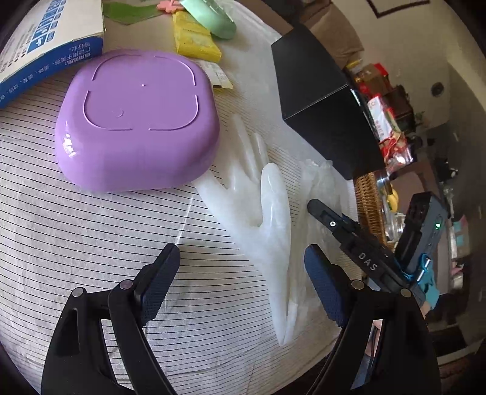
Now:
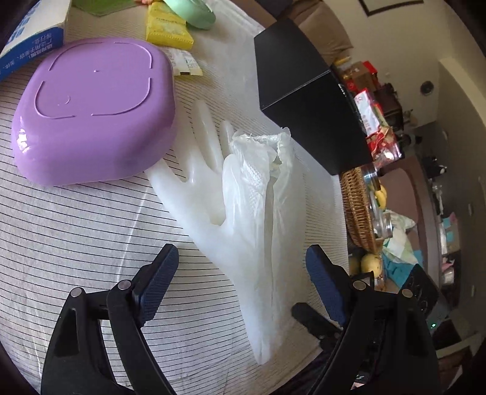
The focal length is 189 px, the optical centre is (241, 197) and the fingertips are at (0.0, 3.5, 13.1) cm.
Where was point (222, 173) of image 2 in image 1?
[260, 182]
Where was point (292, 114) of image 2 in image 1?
[313, 124]
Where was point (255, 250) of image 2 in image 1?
[287, 249]
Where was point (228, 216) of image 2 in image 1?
[265, 219]
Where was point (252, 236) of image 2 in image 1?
[285, 237]
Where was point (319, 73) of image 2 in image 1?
[336, 88]
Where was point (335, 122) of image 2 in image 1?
[351, 131]
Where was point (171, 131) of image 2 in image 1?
[218, 145]
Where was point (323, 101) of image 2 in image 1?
[340, 113]
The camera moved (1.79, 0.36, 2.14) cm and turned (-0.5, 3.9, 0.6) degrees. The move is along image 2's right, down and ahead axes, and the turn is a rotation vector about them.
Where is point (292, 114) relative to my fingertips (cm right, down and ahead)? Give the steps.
Match in image 1: (313, 124)
Lens distortion: too large to triangulate
Depth by eye ≈ 25.6 cm
Right of the camera ≈ 7.7 cm
Down from the camera ≈ -12.3 cm
From the fingertips = (right, down, depth) - fingertips = (7.7, -12.3, 25.6) - (0.0, 3.5, 13.1) = (7.7, -15.8, 12.5) cm
Would the fingertips close on that exact spot? no
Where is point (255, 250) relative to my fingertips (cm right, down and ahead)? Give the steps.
Match in image 1: (287, 249)
Lens distortion: too large to triangulate
Depth by eye ≈ 13.8 cm
Right of the camera = (x - centre x) · depth / focal length = (255 - 241) · 13.8 / 189 = 1.0 cm
Down from the camera = (y - centre y) · depth / focal length = (250 - 197) · 13.8 / 189 = 3.9 cm
From the fingertips = (right, down, depth) - fingertips = (1.0, 3.9, 13.8) - (0.0, 3.5, 13.1) = (1.0, 0.4, 0.7) cm
Would the fingertips close on that exact spot? maybe
